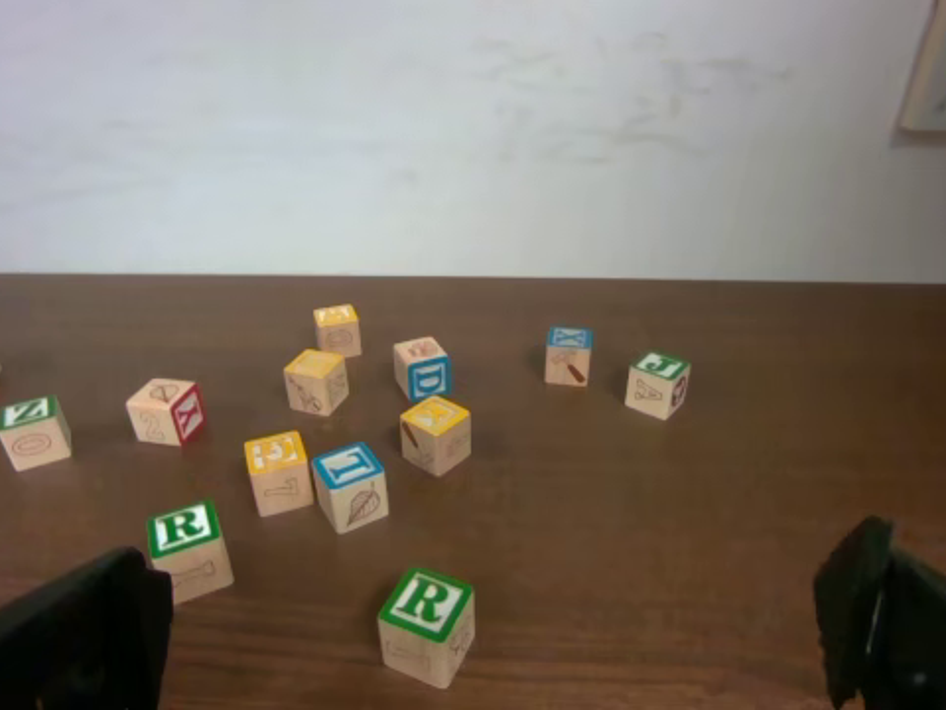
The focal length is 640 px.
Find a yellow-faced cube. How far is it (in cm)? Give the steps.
Pixel: (438, 421)
Endpoints: (435, 397), (435, 474)
Size in pixels = 474 - 397 = 77 px
Real size: about 4.5 cm
Depth = focal length * real size / size in pixels = 640 * 4.5 / 77 = 37.4 cm
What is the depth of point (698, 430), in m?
0.408
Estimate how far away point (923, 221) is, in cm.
58.1
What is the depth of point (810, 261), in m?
0.606
